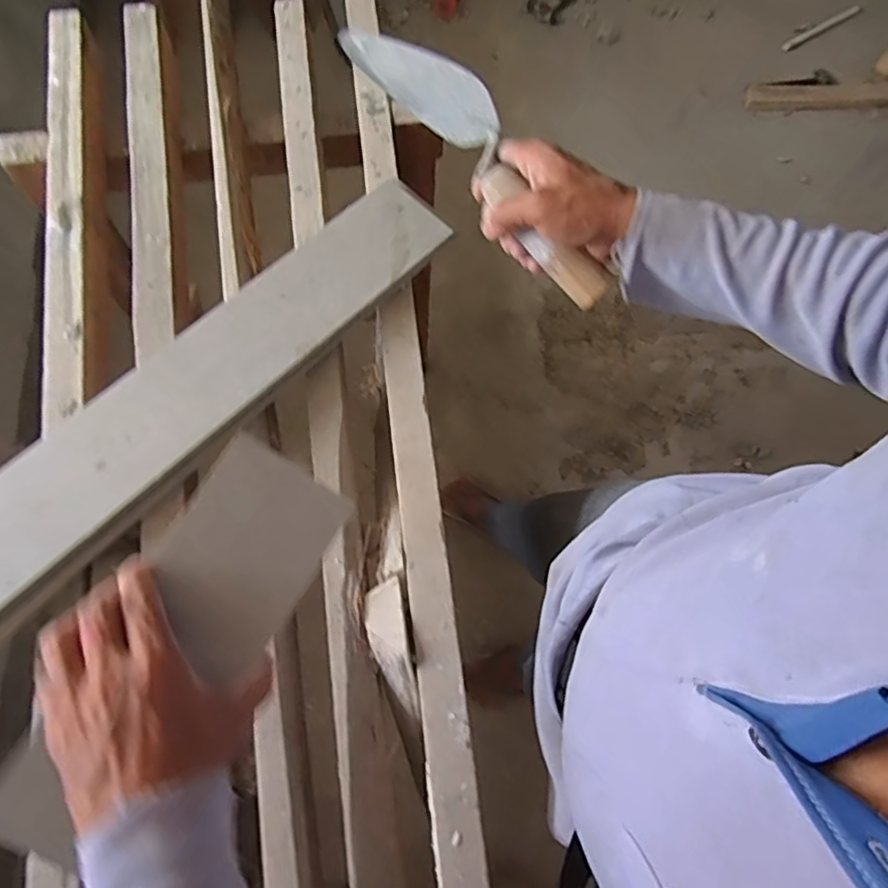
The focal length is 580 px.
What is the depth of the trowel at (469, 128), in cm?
44.2
